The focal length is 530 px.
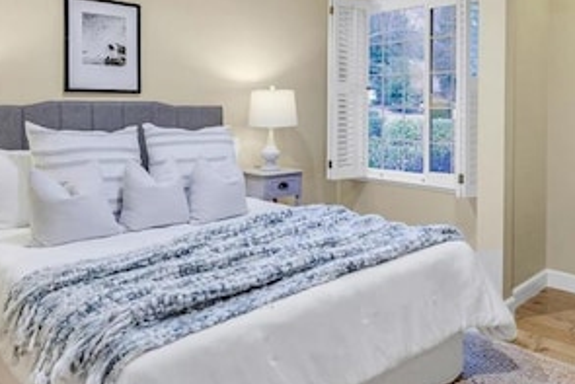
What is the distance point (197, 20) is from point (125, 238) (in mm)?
1943

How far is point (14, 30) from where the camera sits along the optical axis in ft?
10.7

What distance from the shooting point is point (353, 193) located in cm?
503

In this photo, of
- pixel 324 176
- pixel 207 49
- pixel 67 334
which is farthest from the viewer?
pixel 324 176

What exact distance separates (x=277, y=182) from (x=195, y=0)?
149cm

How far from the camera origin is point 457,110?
153 inches

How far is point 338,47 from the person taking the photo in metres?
4.54

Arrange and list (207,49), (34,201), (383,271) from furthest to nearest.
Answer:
(207,49)
(34,201)
(383,271)

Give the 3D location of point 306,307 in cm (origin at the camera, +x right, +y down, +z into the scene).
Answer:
(8, 38, 189)

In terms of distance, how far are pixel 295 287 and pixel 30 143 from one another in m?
1.84

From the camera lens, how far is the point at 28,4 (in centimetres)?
327

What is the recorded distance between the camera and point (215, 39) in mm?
4104

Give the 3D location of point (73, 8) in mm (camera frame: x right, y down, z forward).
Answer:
(-1315, -1163, 3405)

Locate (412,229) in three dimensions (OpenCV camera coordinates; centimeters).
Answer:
(63, 17, 262)

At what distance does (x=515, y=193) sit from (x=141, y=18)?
2.79 meters

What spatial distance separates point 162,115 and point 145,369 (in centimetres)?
253

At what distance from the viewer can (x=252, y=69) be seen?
4348 millimetres

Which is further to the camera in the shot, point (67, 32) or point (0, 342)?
point (67, 32)

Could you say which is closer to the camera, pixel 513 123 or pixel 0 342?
pixel 0 342

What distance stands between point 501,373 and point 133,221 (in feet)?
6.61

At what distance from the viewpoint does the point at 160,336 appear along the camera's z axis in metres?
1.65

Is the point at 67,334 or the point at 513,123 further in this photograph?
the point at 513,123

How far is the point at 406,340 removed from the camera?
2194 mm
